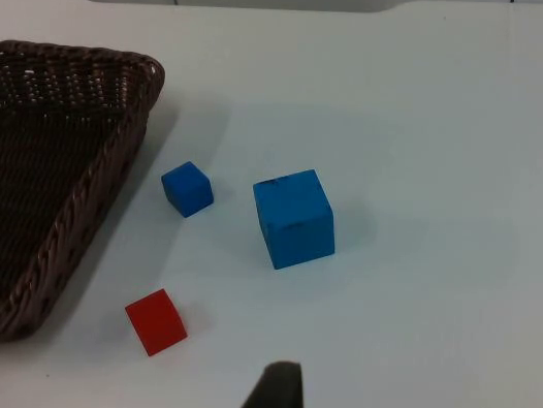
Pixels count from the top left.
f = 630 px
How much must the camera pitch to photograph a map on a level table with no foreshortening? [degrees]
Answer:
44
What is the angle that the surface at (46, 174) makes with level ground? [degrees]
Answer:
1
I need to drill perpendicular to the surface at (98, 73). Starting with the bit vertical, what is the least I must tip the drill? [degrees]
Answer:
72
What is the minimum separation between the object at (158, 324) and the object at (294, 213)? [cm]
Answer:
7.8
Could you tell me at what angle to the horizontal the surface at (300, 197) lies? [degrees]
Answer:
0
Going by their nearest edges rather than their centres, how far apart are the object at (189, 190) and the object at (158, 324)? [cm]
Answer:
9.4
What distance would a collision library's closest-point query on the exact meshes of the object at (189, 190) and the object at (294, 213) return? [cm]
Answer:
5.4
